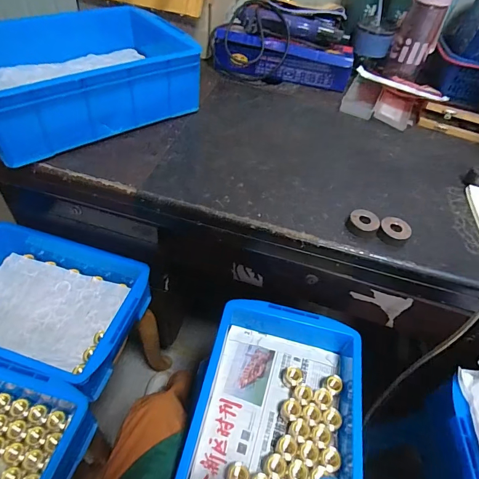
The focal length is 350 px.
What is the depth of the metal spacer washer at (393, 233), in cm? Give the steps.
Edges: (378, 231), (412, 231)
True size ~ 4.6 cm
Size in the image = 412 - 378 = 34 px
Depth = focal length * true size / size in the image = 350 * 4.6 / 34 = 47.4 cm
